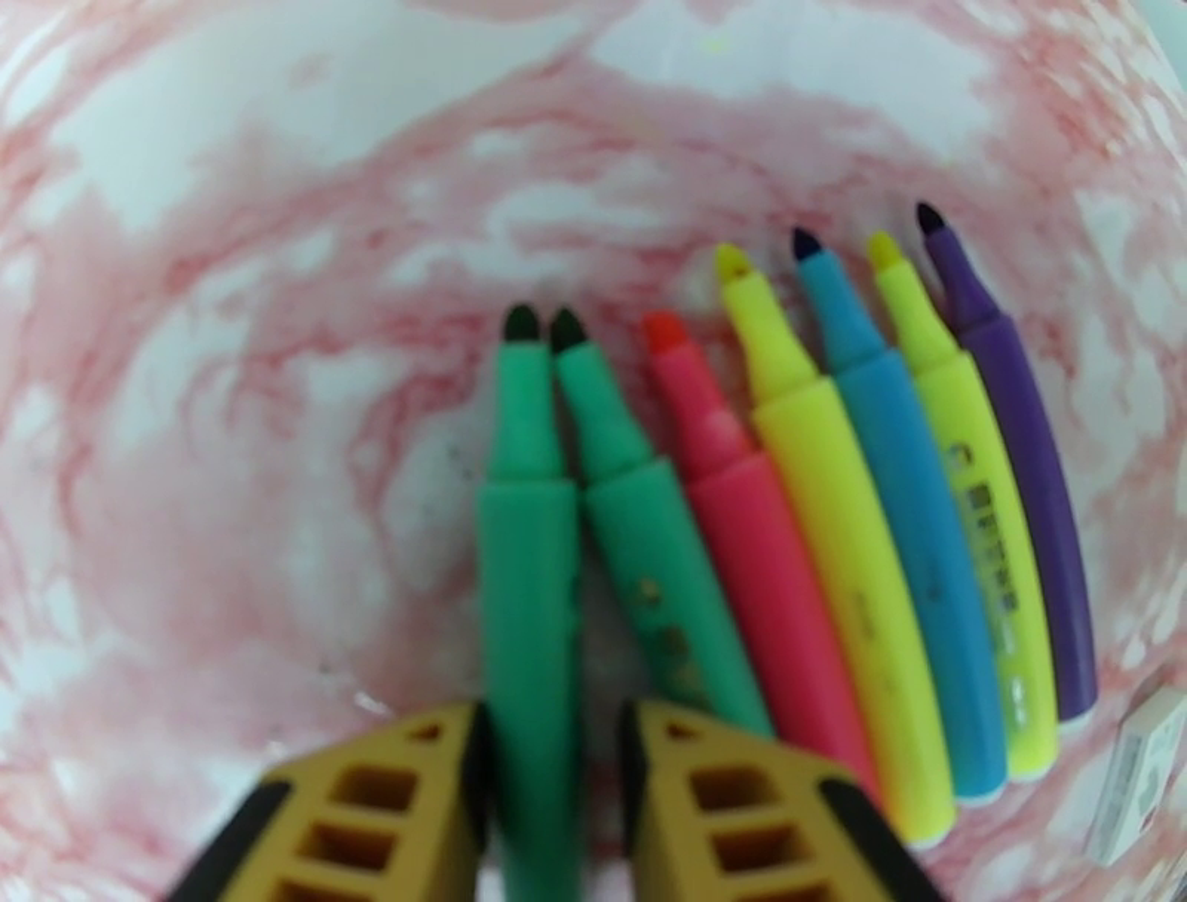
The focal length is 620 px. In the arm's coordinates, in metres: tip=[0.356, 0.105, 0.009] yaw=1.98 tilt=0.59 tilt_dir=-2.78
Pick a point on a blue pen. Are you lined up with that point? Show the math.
Blue pen: at (871, 377)
Where the gripper would land: (576, 734)
Offset right in the image ≈ 0.047 m
Offset up in the image ≈ 0.056 m
Image right, in the arm's axes = (cos(yaw), sin(yaw)) = (cos(1.98), sin(1.98)) = (-0.398, 0.917)
Image up, in the arm's axes = (-sin(yaw), cos(yaw)) = (-0.917, -0.398)
Move = offset right × image right + offset up × image up = 0.047 × (-0.398, 0.917) + 0.056 × (-0.917, -0.398) = (-0.070, 0.021) m
Goal = tip + move = (0.356, 0.105) + (-0.070, 0.021) = (0.286, 0.126) m
Distance to move = √((-0.070)² + 0.021²) = 0.073 m
Lined up (within 0.02 m)? 0.073 ≥ 0.02, so no
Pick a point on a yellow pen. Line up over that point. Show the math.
Yellow pen: at (801, 420)
Where the gripper would land: (576, 734)
Offset right in the image ≈ 0.033 m
Offset up in the image ≈ 0.049 m
Image right, in the arm's axes = (cos(yaw), sin(yaw)) = (cos(1.98), sin(1.98)) = (-0.398, 0.917)
Image up, in the arm's axes = (-sin(yaw), cos(yaw)) = (-0.917, -0.398)
Move = offset right × image right + offset up × image up = 0.033 × (-0.398, 0.917) + 0.049 × (-0.917, -0.398) = (-0.058, 0.011) m
Goal = tip + move = (0.356, 0.105) + (-0.058, 0.011) = (0.298, 0.116) m
Distance to move = √((-0.058)² + 0.011²) = 0.059 m
Lined up already (within 0.02 m)? 0.059 ≥ 0.02, so no
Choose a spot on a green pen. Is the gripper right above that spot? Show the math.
Green pen: at (644, 527)
Where the gripper would land: (576, 734)
Offset right in the image ≈ 0.009 m
Offset up in the image ≈ 0.034 m
Image right, in the arm's axes = (cos(yaw), sin(yaw)) = (cos(1.98), sin(1.98)) = (-0.398, 0.917)
Image up, in the arm's axes = (-sin(yaw), cos(yaw)) = (-0.917, -0.398)
Move = offset right × image right + offset up × image up = 0.009 × (-0.398, 0.917) + 0.034 × (-0.917, -0.398) = (-0.035, -0.005) m
Goal = tip + move = (0.356, 0.105) + (-0.035, -0.005) = (0.321, 0.100) m
Distance to move = √((-0.035)² + (-0.005)²) = 0.035 m
Lined up (within 0.02 m)? 0.035 ≥ 0.02, so no
